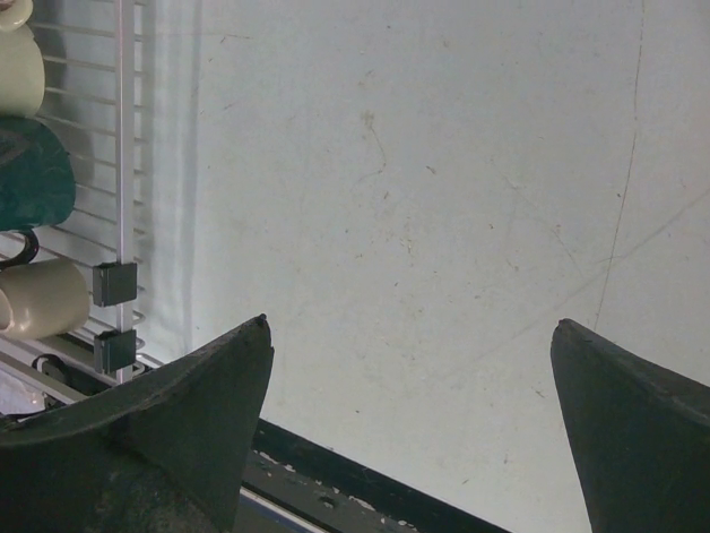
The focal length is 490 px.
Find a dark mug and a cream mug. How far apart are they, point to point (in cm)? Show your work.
Dark mug: pixel (3, 178), depth ≈ 36.9 cm
Cream mug: pixel (36, 304), depth ≈ 38.6 cm
Difference across the image ≈ 9.9 cm
Depth difference = 38.6 − 36.9 = 1.7 cm
Total distance = √(difference across the image² + depth difference²) = √(9.9² + 1.7²) = 10.0 cm
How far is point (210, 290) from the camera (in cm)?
42.4
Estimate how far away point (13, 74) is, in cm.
37.3
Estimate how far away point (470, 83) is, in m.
0.298
